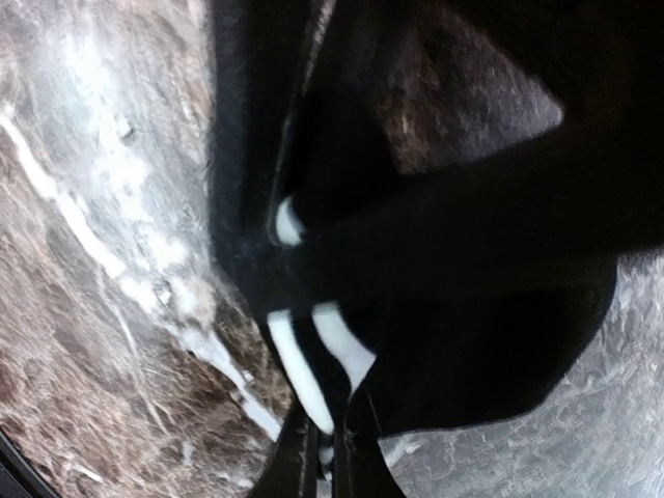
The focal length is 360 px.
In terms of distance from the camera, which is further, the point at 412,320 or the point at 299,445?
the point at 412,320

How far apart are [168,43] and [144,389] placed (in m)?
0.091

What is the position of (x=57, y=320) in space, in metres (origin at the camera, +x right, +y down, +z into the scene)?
(-0.073, 0.020, 0.078)

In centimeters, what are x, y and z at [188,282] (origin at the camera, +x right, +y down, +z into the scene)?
(-3.3, 0.8, 8.3)

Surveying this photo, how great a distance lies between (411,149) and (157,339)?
8.1 cm

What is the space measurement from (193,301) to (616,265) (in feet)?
0.495

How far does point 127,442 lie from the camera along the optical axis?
8.9 centimetres

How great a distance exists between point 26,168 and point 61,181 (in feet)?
0.041

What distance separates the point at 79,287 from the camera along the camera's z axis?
7.8cm

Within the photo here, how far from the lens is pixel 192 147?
7.6 cm

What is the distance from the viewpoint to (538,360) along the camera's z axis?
4.12 inches

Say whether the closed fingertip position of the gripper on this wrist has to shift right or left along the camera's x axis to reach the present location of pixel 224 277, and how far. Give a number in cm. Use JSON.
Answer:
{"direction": "left", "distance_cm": 2.4}

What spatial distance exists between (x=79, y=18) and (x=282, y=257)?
0.273ft

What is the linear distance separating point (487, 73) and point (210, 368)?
4.37 inches

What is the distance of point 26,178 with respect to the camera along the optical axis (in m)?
0.069

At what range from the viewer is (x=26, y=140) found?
0.220 ft

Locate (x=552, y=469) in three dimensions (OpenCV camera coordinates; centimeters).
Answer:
(11.7, 11.2, 13.0)

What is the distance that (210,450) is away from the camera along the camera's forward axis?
0.307 feet

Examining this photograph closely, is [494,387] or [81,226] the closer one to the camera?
[81,226]

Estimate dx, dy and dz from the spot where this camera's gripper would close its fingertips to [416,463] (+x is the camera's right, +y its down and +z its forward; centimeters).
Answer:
(3.3, 2.5, 1.5)

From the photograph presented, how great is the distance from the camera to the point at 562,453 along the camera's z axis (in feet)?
0.422

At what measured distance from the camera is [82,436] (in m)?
0.086

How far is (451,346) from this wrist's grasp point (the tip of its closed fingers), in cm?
4.4

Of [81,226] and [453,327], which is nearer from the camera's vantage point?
[81,226]

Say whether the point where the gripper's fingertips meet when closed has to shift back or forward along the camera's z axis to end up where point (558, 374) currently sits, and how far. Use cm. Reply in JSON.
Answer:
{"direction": "forward", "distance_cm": 1.8}
